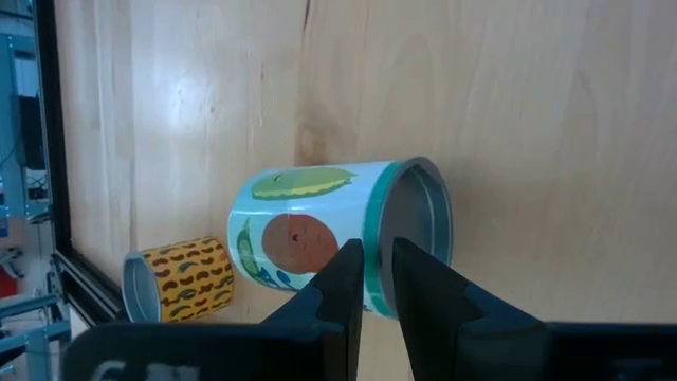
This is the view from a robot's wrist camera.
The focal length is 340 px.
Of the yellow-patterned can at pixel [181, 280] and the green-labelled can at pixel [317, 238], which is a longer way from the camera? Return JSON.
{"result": "yellow-patterned can"}
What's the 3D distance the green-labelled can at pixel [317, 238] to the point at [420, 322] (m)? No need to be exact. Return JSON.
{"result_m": 0.05}
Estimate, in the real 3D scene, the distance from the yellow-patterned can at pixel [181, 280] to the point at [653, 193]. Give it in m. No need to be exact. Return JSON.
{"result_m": 0.26}
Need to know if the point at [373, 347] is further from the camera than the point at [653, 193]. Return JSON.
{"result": true}
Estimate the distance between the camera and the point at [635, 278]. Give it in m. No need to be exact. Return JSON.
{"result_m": 0.12}
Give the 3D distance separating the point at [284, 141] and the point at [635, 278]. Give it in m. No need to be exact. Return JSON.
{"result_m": 0.20}
